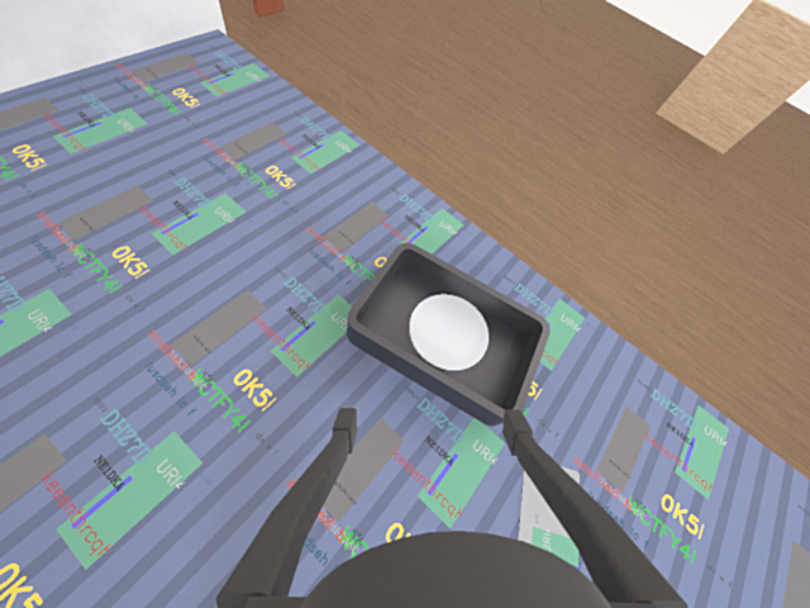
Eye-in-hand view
Prompt: Compared with the jaws, is the coaster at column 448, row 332 on the left or the right?
Response: right

Prompt: Is the tray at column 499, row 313 less than 20 centimetres away from the gripper tips or not? Return a boolean.
Response: false

Prompt: Right or left: which way to slide the gripper toward pixel column 379, row 165?
Response: left

Prompt: Tell me how far into the scene the coaster sits, measured from the camera. No need to be exact. Spell it out.
Response: thirty-six centimetres

Prompt: Determine if the end effector, advanced 6.4 centimetres along its pointing direction, would still be short of pixel column 91, row 452. Return a boolean.
Response: true

